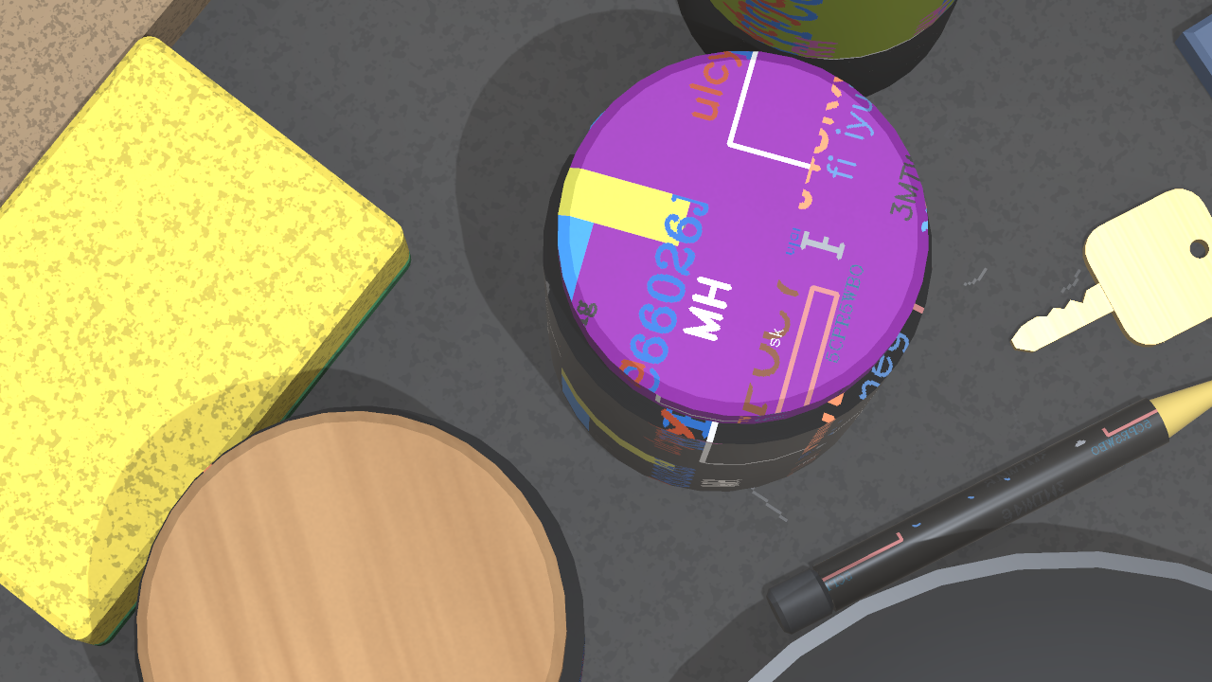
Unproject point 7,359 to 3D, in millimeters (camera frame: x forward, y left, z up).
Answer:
(580, 116, -4)

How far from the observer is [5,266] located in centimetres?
58.3

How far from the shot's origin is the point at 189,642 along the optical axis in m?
0.508

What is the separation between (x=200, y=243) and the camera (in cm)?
58.4

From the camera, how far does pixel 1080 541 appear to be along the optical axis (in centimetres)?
60.7

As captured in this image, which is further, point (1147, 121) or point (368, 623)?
point (1147, 121)

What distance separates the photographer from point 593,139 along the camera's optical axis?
1.659 feet

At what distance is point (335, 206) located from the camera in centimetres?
58.5

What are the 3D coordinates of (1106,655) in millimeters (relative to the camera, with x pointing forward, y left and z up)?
(579, -97, -61)

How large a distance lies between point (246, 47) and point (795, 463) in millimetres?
146

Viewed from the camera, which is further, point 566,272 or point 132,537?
point 132,537

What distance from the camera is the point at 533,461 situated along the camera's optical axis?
0.608 meters

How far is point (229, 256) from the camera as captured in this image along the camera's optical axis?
0.583 meters

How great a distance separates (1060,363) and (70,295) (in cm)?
20.0

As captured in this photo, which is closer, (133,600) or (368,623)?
(368,623)

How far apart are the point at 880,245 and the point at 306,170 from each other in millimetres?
135

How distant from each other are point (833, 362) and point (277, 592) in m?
0.102
